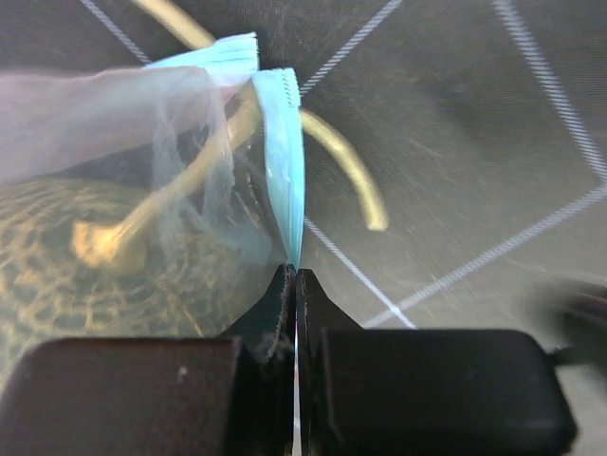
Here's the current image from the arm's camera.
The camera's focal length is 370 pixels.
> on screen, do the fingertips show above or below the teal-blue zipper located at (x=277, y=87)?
Below.
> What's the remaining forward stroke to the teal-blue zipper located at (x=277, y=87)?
Approximately 4.5 centimetres.
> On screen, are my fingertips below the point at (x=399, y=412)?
No.
